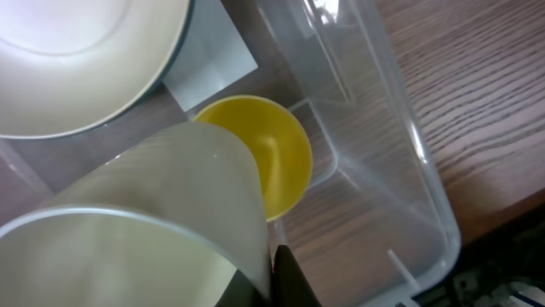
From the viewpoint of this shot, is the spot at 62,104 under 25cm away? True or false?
True.
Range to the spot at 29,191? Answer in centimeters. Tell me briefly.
Measured from the camera, the spot at 29,191 is 25.0cm away.
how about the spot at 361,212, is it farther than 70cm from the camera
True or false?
False.
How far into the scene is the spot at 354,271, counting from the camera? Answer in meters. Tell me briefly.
The spot at 354,271 has a depth from the camera of 0.316m.
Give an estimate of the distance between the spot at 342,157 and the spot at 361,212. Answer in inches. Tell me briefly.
Straight-line distance, the spot at 342,157 to the spot at 361,212: 2.5in.
